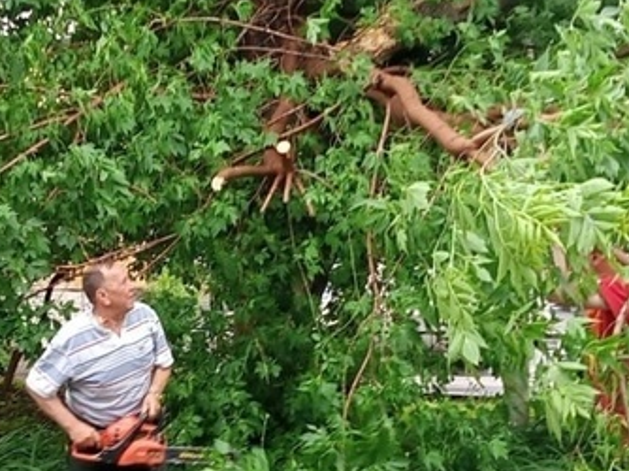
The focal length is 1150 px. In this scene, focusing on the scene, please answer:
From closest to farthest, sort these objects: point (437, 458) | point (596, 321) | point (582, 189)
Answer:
1. point (582, 189)
2. point (596, 321)
3. point (437, 458)

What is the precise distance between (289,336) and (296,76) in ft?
4.31

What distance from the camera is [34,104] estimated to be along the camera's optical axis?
5.11 meters

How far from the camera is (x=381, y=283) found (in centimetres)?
515

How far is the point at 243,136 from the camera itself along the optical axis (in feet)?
17.3

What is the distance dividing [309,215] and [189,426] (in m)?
1.17

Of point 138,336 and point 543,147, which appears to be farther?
point 138,336

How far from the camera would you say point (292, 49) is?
586cm

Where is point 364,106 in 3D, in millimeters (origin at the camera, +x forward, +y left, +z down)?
(5486, -235, -609)

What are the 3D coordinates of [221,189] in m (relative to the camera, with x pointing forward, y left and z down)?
(5.41, 0.44, -0.22)

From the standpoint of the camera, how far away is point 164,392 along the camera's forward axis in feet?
18.5

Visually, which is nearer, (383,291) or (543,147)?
(543,147)

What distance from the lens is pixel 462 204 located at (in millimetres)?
2951

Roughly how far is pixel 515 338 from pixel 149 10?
10.6 feet

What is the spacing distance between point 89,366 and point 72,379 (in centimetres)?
9

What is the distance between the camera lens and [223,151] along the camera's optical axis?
519 cm

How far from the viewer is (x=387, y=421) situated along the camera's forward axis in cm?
436

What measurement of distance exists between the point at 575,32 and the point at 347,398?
1.78 metres

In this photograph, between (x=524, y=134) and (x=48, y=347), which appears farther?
(x=48, y=347)

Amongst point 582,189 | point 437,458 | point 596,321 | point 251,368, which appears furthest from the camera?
point 251,368

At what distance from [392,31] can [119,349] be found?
2.10 metres

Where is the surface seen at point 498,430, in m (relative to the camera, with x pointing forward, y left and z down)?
(5.26, -0.83, 0.89)

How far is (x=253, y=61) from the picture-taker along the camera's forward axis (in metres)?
5.86
